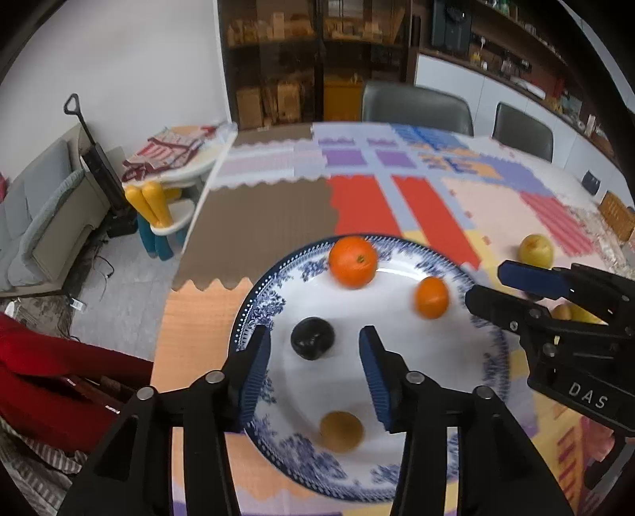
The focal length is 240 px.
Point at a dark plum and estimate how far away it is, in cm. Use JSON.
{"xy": [312, 337], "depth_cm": 15.0}
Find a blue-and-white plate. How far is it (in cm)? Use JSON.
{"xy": [394, 463], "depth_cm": 11.1}
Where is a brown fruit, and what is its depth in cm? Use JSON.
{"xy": [341, 431], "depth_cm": 11.5}
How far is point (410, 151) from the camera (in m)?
0.390
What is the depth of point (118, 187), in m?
1.201
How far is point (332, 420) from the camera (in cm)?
12.1
